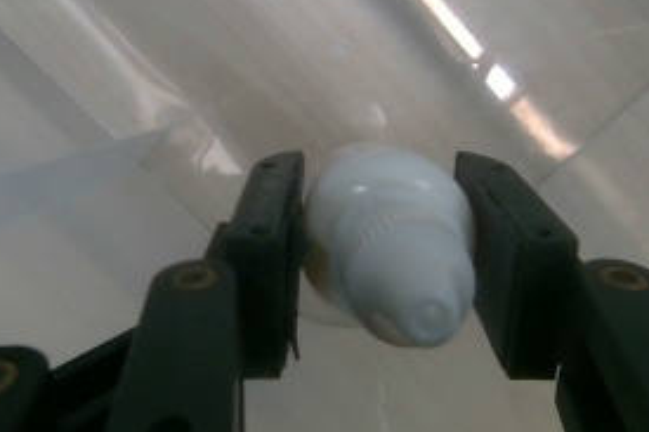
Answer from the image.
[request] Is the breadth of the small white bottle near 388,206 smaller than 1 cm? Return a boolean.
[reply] False
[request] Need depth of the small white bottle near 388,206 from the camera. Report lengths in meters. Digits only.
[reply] 0.079
